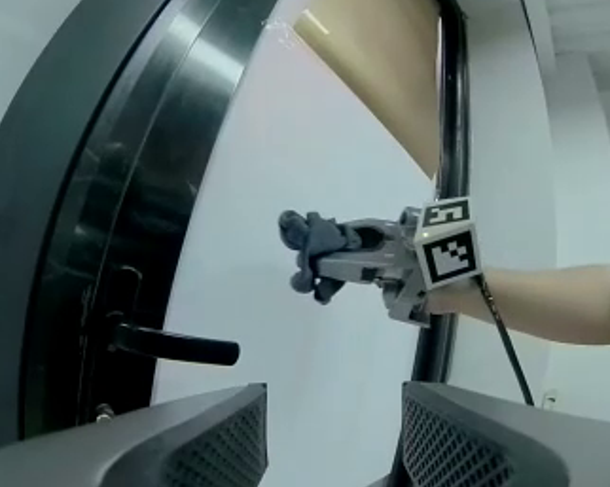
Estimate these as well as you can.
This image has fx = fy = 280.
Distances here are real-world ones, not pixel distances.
Q1. Let me check the distance from pixel 97,287 to pixel 99,76.
A1. It comes to 171 mm.

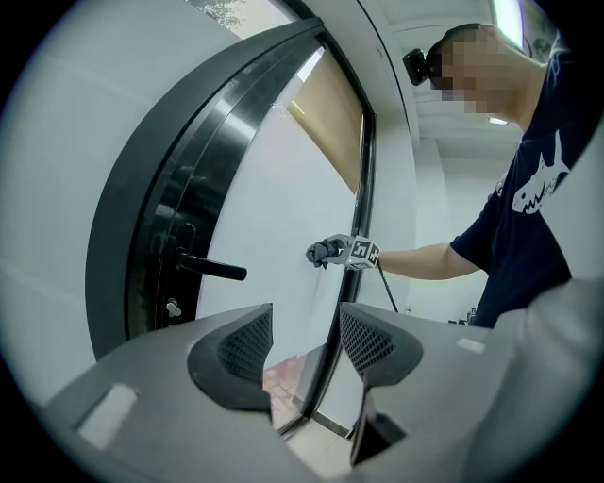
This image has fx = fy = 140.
Q2. Let me check the distance from pixel 327,284 to pixel 230,174.
A2. It comes to 561 mm.

